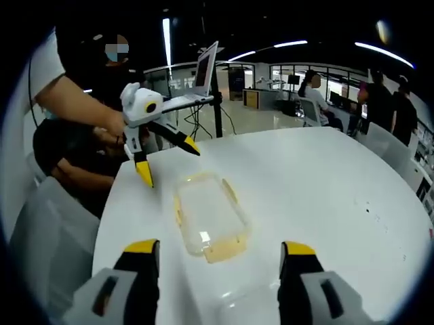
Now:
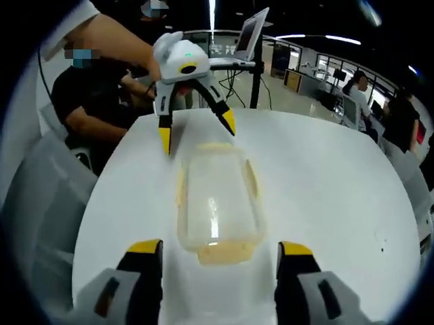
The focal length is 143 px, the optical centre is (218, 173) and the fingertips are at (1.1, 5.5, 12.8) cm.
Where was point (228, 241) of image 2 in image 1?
[224, 237]
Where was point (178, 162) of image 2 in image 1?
[168, 195]
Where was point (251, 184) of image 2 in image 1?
[231, 195]
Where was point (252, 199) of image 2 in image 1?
[234, 205]
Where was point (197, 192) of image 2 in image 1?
[190, 212]
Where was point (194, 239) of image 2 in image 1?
[198, 245]
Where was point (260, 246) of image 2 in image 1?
[251, 237]
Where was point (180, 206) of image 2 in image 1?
[181, 224]
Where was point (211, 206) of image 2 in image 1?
[204, 219]
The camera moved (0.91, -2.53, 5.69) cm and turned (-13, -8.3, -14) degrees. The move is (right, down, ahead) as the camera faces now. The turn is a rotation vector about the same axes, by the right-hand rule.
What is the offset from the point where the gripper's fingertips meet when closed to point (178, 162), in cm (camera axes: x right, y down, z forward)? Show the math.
Match in image 1: (168, 195)
Lens distortion: too large to triangulate
Estimated depth ≈ 25.3 cm
Right of the camera ≈ -7.2 cm
Down from the camera ≈ -2.1 cm
Offset = (right, down, depth) − fingertips = (-7.2, -2.1, 25.3) − (1.1, 5.5, 12.8) = (-8.3, -7.6, 12.5) cm
If I closed now, would that point be between the fingertips? no
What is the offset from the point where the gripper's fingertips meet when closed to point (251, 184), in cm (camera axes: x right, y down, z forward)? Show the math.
Match in image 1: (231, 195)
Lens distortion: small
With the camera's turn undone = (231, 195) rotated by (13, 8.3, 14) degrees = (250, 168)
Shift in y = 168 − 184 = -16 px
Pixels from centre = 168 − 173 = -5 px
Depth = (focal length × move down − pixels from centre × move ahead) ÷ shift = (143 × (-2.53) − (-5) × 5.69) ÷ (-16) = (-361.79 − (-28.45)) ÷ (-16) = -333.34 ÷ (-16) = 20.8 cm
Right of the camera = (x − centre x) × depth ÷ focal length = (251 − 218) × 20.8 ÷ 143 = 4.8 cm
Down from the camera = (y − centre y) × depth ÷ focal length = (184 − 173) × 20.8 ÷ 143 = 1.6 cm
Offset = (right, down, depth) − fingertips = (4.8, 1.6, 20.8) − (1.1, 5.5, 12.8) = (3.7, -3.9, 8.0) cm
If I closed now, would that point be between the fingertips? no
